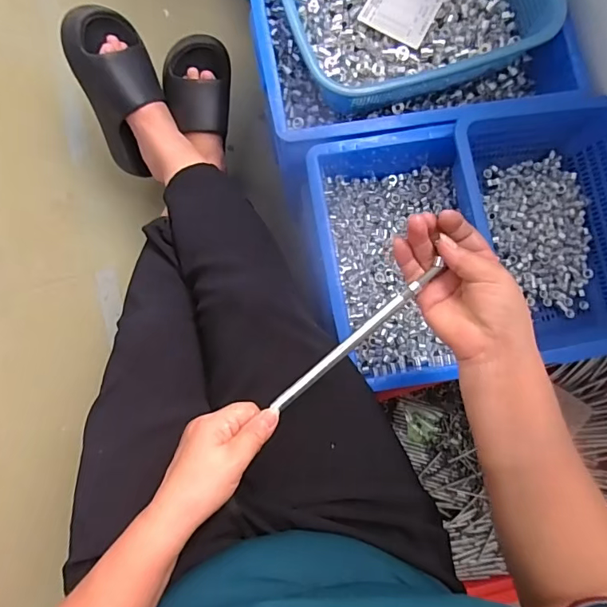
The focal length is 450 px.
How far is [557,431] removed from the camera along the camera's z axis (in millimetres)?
350

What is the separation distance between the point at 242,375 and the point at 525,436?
0.852ft

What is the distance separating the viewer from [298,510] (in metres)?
0.424

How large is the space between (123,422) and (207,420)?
0.122m

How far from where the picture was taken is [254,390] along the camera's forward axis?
455 millimetres

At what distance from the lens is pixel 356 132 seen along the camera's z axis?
1.831ft

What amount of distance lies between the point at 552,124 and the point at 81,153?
78.8 centimetres

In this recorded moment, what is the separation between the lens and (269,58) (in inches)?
22.51

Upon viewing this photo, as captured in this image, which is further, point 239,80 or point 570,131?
point 239,80

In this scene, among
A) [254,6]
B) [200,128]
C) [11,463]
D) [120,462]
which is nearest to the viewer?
[120,462]

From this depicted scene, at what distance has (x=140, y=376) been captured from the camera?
47.2 centimetres

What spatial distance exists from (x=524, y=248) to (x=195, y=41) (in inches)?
22.95

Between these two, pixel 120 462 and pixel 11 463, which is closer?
pixel 120 462

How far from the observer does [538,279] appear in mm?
614

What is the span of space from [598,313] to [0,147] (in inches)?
43.29

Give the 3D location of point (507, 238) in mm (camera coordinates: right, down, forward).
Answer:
(273, -87, 606)

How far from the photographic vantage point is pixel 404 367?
22.36 inches

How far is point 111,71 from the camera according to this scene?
65.1 cm

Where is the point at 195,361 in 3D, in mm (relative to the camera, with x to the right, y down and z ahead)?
(-122, 66, 512)

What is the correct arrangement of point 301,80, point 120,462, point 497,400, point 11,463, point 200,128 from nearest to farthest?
point 497,400, point 120,462, point 301,80, point 200,128, point 11,463

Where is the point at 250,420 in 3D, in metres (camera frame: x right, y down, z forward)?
(-0.048, 0.105, 0.407)

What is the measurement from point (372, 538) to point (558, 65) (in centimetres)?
64.2

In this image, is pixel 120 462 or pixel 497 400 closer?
pixel 497 400
